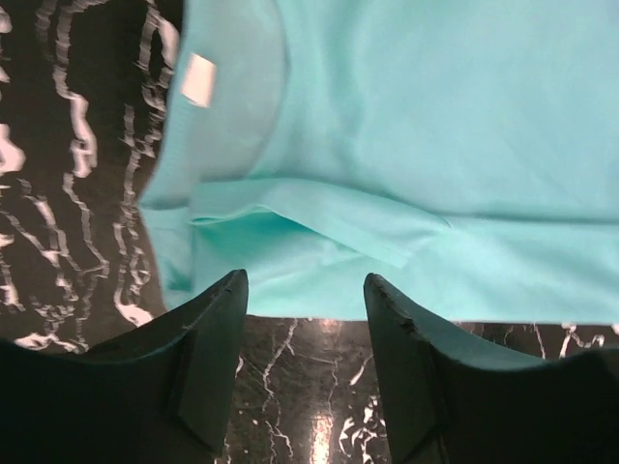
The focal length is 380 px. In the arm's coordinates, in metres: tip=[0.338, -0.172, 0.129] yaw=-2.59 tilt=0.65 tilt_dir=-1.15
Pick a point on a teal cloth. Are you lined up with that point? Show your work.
Teal cloth: at (427, 144)
Spot straight below the gripper: (293, 232)
Offset right in the picture ~ 0.094 m
Offset up in the picture ~ 0.056 m
Picture right, in the arm's axes = (cos(yaw), sin(yaw)) = (cos(-2.59), sin(-2.59)) = (-0.852, -0.524)
Picture up, in the arm's axes = (-sin(yaw), cos(yaw)) = (0.524, -0.852)
Move = offset right * picture right + offset up * picture up = 0.094 * (-0.852, -0.524) + 0.056 * (0.524, -0.852) = (-0.051, -0.097) m
Goal = tip + move = (0.338, -0.172) + (-0.051, -0.097) = (0.287, -0.269) m
Distance to move = sqrt((-0.051)**2 + (-0.097)**2) = 0.110 m
Lined up (within 0.02 m)? 0.110 >= 0.02, so no
